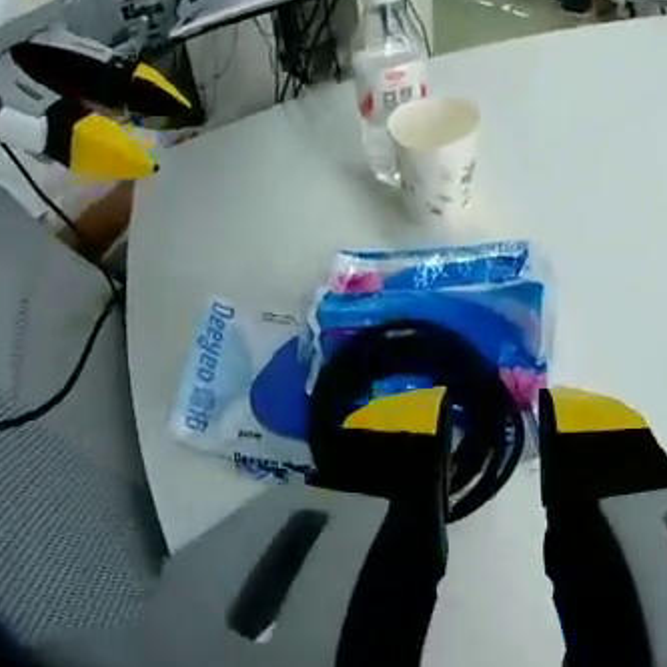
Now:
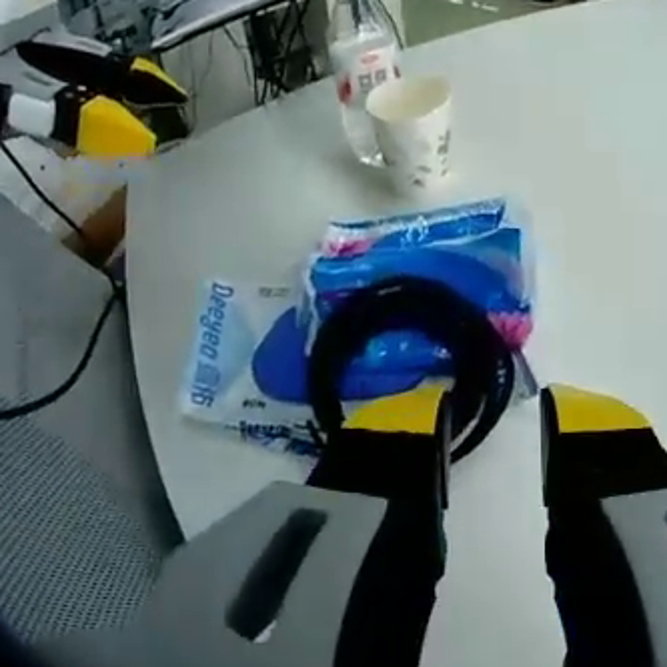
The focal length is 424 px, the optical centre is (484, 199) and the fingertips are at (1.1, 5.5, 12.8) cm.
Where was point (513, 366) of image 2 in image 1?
[523, 426]
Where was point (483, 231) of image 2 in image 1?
[503, 279]
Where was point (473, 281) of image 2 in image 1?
[488, 332]
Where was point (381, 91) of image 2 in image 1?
[405, 111]
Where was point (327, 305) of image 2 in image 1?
[332, 341]
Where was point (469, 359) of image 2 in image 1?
[478, 413]
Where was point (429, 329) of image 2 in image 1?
[438, 376]
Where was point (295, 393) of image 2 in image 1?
[293, 429]
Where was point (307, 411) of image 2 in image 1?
[305, 450]
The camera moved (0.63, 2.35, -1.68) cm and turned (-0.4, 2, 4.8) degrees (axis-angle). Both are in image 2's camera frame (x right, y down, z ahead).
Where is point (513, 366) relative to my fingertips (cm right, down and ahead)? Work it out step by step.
Same point in image 1: (523, 426)
Lens distortion: too large to triangulate
Estimated depth ≈ 20.3 cm
Right of the camera ≈ 1.4 cm
Down from the camera ≈ 8.5 cm
From the fingertips = (right, down, depth) - fingertips = (1.4, 8.5, 20.3) - (1.1, 5.5, 12.8) = (0.3, 3.0, 7.5) cm
Between the fingers? no
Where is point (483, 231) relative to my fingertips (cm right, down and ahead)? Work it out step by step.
Same point in image 1: (503, 279)
Lens distortion: small
Corrected for the turn = (503, 279) rotated by (0.4, -2, -4.8) degrees = (495, 275)
Disparity in y = 275 - 231 = 44 px
Pixels from centre = 275 - 199 = 76 px
Depth = (focal length · move down - pixels from centre · move ahead) / disparity = (424 · 2.35 - 76 · (-1.68)) / 44 = (996.4 - (-127.68)) / 44 = 1124.08 / 44 = 25.5 cm
Right of the camera = (x - centre x) · depth / focal length = (483 - 484) · 25.5 / 424 = -0.1 cm
Down from the camera = (y - centre y) · depth / focal length = (231 - 199) · 25.5 / 424 = 1.9 cm
From the fingertips = (right, down, depth) - fingertips = (-0.1, 1.9, 25.5) - (1.1, 5.5, 12.8) = (-1.2, -3.6, 12.7) cm
Between the fingers? no
